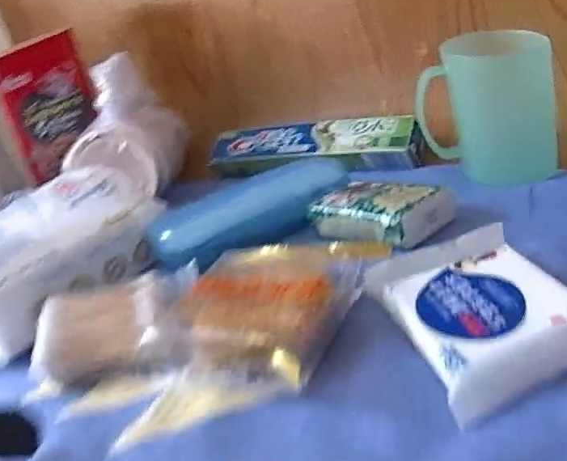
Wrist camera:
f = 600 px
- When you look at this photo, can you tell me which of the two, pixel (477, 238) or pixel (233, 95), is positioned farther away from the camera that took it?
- Pixel (233, 95)
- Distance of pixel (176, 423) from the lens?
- 24.3 centimeters
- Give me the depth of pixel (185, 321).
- 28.0 centimeters
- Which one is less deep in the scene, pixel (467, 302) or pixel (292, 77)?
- Pixel (467, 302)
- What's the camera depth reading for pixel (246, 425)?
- 23.2 centimeters
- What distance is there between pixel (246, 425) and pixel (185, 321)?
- 6.7 centimeters
